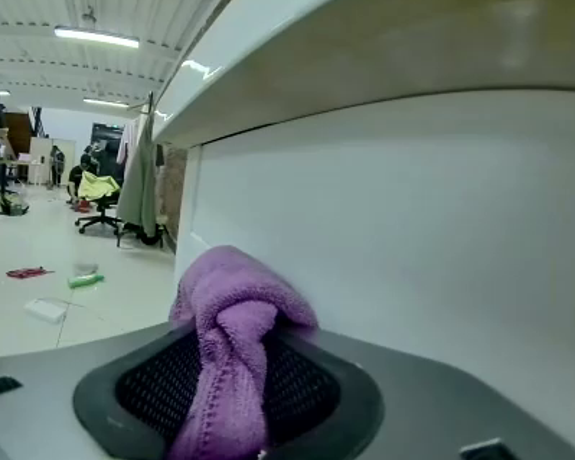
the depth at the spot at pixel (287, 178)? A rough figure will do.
Roughly 105 millimeters.
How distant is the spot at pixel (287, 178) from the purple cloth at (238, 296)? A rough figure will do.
roughly 59 millimeters
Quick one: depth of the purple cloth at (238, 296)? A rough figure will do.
Estimated at 90 millimeters.
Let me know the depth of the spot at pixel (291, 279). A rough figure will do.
It's roughly 101 millimeters from the lens.
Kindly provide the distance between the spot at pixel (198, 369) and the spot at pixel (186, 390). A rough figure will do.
Looks like 11 millimeters.
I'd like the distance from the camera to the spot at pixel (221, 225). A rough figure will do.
Its depth is about 156 millimeters.
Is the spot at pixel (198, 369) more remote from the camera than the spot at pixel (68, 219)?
No
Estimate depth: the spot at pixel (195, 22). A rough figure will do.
It's roughly 1833 millimeters from the lens.
